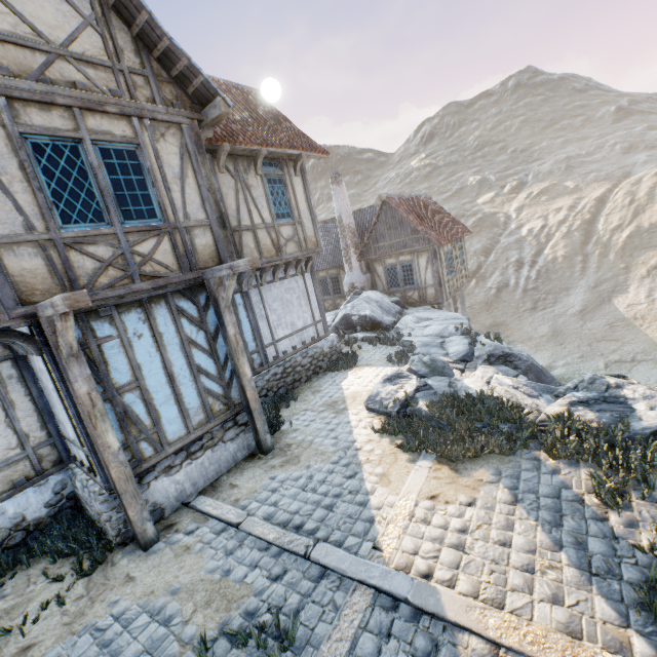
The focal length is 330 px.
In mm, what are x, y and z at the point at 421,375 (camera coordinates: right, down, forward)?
(2316, 1164, 8188)

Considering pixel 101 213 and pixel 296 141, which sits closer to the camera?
pixel 101 213

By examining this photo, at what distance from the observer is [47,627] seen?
438 centimetres

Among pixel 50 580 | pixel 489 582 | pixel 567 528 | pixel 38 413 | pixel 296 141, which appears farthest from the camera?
pixel 296 141

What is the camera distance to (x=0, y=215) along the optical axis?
438 centimetres

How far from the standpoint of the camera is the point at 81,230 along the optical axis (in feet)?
16.5

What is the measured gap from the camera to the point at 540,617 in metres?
3.24

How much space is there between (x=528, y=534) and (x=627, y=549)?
0.95m

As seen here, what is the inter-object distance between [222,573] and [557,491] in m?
4.82

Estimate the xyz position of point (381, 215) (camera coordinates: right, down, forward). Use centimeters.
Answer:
(280, -601, 1739)

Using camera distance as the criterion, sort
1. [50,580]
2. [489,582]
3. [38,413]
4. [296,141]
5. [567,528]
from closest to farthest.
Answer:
[489,582]
[567,528]
[50,580]
[38,413]
[296,141]

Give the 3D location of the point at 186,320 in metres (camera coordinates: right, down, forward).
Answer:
(-2.80, -0.15, 6.46)

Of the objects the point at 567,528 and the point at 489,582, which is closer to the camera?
the point at 489,582

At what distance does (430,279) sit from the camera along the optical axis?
17203mm

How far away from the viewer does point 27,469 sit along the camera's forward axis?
619cm

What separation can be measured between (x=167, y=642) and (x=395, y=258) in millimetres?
16847

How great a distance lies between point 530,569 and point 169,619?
4.36 metres

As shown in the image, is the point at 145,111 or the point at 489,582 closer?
the point at 489,582

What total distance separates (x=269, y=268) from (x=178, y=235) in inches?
141

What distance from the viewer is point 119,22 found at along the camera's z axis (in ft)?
18.3

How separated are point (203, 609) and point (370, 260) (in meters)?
16.8

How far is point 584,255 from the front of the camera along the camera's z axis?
3694 centimetres

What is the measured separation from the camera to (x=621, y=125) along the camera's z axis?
68.2 m
